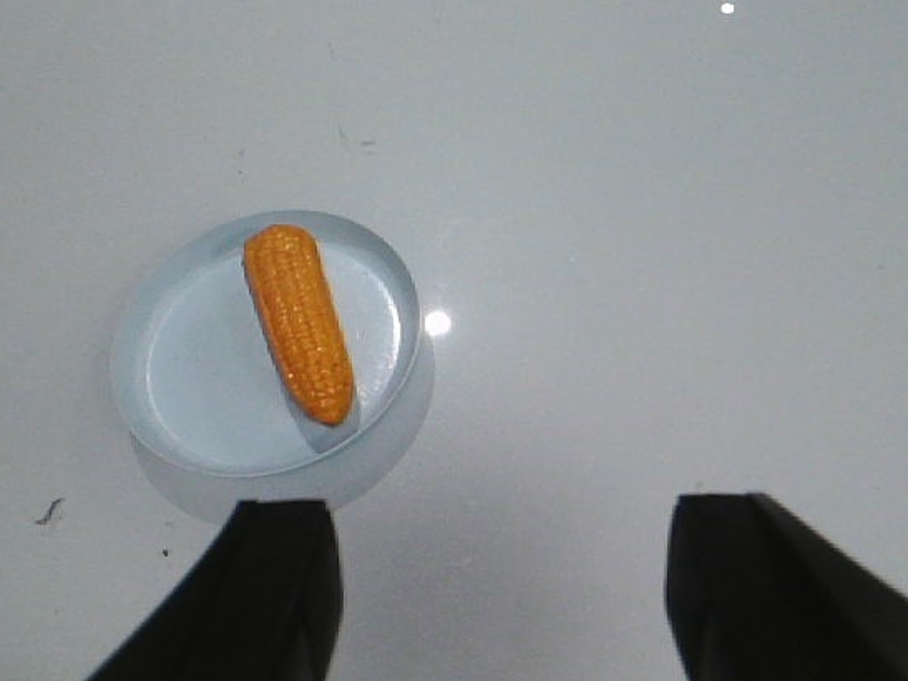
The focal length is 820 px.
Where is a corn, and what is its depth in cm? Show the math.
Location: (301, 323)
Edge pixels: (266, 336), (338, 315)
Size in the image = √((338 − 266)² + (336 − 315)²) = 75 px
True size ≈ 4.1 cm
Depth = focal length × true size / size in the image = 820 × 4.1 / 75 = 44.8 cm
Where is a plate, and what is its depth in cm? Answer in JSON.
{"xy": [208, 376], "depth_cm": 49.2}
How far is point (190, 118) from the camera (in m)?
0.604
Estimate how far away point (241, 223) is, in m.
0.529
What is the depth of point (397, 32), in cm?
63.7
